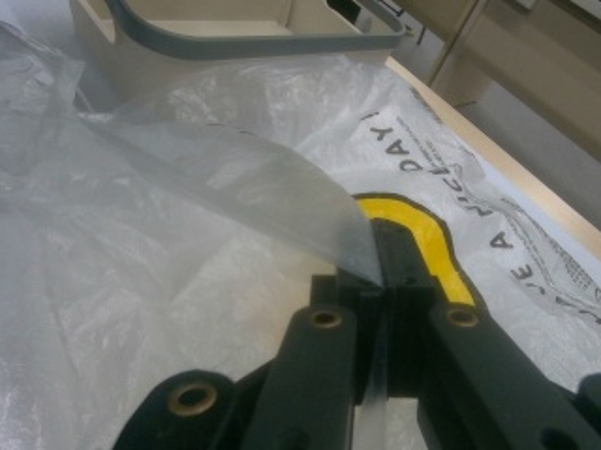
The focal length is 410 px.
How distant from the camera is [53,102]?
30.6 cm

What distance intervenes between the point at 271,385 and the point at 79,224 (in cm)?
22.5

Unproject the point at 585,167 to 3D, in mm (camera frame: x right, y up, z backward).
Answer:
(1571, 317, -2120)

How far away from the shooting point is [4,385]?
7.34 inches

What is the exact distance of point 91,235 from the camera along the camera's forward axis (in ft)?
0.785

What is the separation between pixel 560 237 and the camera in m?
0.392

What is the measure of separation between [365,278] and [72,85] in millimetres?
323

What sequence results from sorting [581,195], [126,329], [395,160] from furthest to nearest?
[581,195] > [395,160] > [126,329]

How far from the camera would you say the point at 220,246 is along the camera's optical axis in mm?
259

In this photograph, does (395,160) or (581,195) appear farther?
(581,195)

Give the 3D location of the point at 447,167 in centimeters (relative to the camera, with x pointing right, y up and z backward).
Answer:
(10.6, 4.1, -28.4)

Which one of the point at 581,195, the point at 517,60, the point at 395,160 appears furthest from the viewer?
the point at 581,195

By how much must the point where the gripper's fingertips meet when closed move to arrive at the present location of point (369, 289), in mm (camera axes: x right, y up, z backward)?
(-4, -7, 30)

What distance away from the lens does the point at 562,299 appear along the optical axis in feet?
0.999

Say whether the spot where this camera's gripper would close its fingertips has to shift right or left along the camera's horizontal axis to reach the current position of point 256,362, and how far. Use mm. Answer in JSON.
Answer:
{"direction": "left", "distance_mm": 41}

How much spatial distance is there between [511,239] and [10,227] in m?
0.327

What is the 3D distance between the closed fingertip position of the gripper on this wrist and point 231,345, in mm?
136

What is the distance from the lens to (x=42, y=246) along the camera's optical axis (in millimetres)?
231

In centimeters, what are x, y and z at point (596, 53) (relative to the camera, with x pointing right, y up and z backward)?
(102.3, 59.6, -132.3)

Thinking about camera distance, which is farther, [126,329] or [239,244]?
[239,244]

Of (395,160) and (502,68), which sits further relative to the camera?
(502,68)

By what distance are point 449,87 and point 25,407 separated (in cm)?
199.3

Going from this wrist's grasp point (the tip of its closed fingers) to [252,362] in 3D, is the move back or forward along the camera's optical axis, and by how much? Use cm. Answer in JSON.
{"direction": "forward", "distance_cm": 10.8}

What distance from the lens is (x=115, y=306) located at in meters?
0.220

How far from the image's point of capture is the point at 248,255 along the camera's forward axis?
0.852 ft

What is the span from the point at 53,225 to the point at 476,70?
2.066 m

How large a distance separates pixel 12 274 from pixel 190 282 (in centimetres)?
8.7
